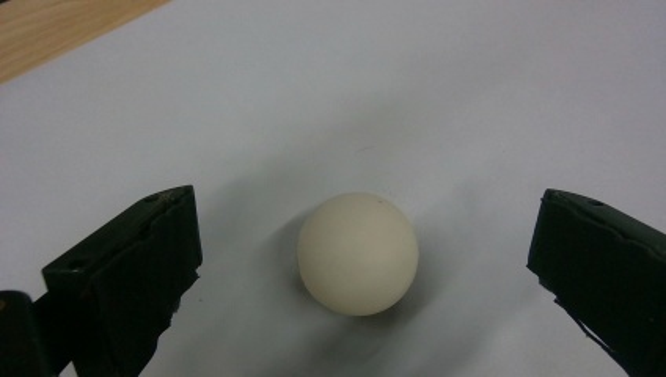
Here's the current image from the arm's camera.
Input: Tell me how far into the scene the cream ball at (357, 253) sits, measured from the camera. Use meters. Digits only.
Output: 0.098
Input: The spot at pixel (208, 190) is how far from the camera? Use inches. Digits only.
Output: 5.7
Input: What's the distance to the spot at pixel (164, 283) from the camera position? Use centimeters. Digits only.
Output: 7.3
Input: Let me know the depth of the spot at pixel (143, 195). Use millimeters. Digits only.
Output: 144
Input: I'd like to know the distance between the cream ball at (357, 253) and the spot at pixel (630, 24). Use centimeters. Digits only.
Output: 21.1
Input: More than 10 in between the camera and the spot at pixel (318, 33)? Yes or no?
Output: no
